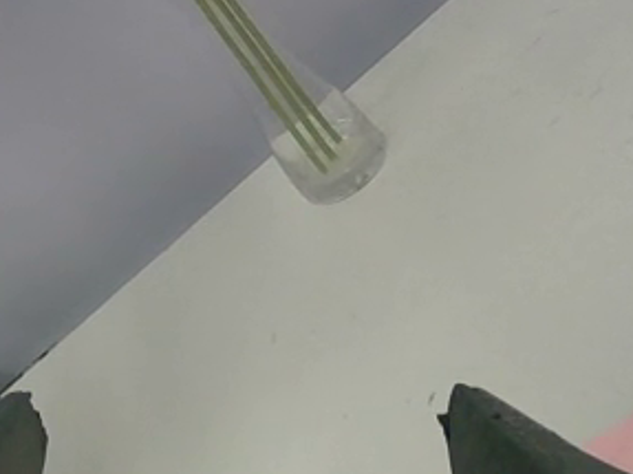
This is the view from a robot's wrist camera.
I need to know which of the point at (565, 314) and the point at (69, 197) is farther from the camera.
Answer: point at (69, 197)
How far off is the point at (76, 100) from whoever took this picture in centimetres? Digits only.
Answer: 66.9
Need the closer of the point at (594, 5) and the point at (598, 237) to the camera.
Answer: point at (598, 237)
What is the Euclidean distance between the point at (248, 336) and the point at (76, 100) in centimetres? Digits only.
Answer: 25.5
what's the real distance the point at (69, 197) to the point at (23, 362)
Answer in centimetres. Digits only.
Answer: 16.6
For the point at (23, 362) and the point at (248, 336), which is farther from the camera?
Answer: point at (23, 362)
